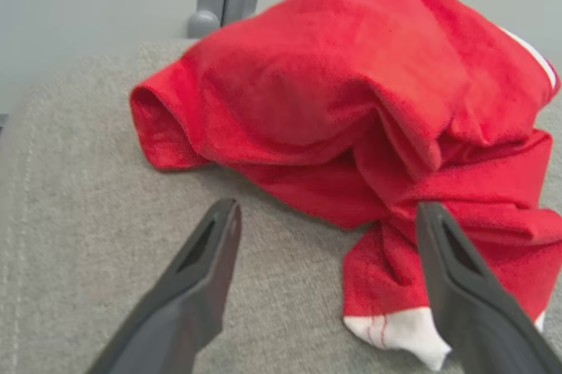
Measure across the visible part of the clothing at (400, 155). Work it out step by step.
True size ≈ 15.3 cm
Edges: (241, 22), (553, 283)
Apparent size = √((553 − 241)² + (283 − 22)²) = 407 px
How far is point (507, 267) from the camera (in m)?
0.16
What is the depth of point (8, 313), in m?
0.17
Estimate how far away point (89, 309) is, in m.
0.16
